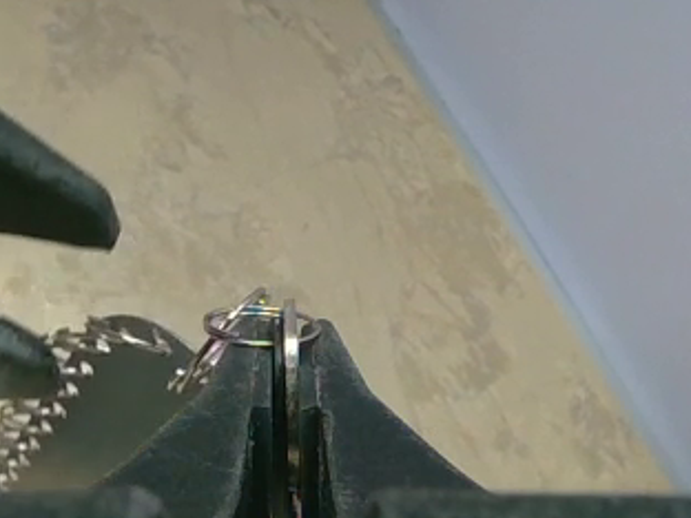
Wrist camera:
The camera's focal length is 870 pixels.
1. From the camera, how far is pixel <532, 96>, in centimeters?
Approx. 76.2 cm
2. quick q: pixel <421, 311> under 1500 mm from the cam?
Yes
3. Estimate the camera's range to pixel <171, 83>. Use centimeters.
Approx. 70.3 cm
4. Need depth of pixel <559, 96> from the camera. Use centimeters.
Approx. 74.0 cm
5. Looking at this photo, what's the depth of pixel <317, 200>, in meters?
Approx. 0.695 m
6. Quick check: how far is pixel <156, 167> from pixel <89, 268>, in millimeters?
Approx. 107 mm
